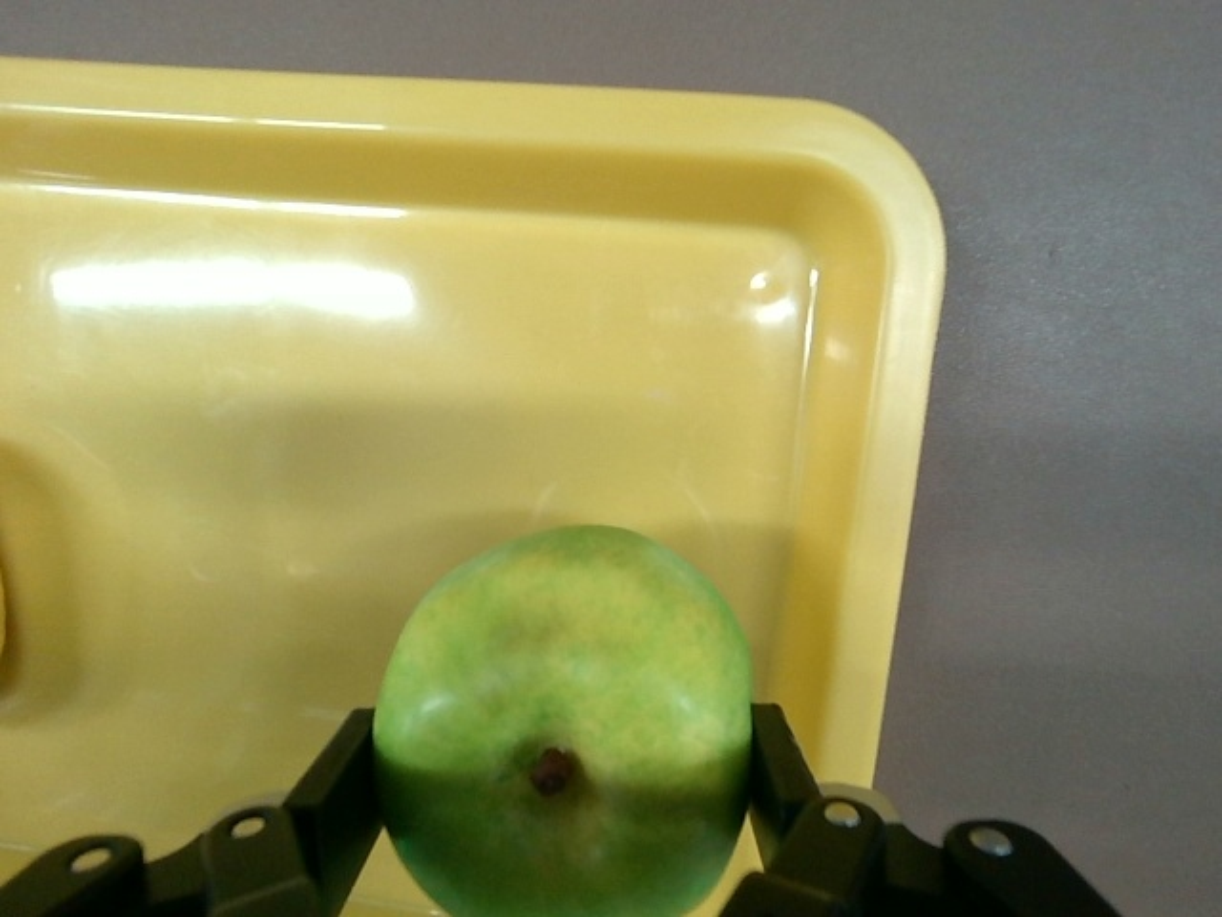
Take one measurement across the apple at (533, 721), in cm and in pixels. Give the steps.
Real span: about 7.0 cm
Edge pixels: (375, 721), (751, 721)
Span in the image = 751 - 375 = 376 px
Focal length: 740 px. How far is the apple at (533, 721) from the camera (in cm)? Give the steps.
Depth = focal length * real span / span in the image = 740 * 7.0 / 376 = 13.8 cm
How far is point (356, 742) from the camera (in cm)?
13.8
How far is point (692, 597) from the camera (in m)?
0.144
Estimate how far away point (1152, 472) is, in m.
0.194
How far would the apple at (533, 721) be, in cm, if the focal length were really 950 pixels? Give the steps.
Depth = focal length * real span / span in the image = 950 * 7.0 / 376 = 17.7 cm
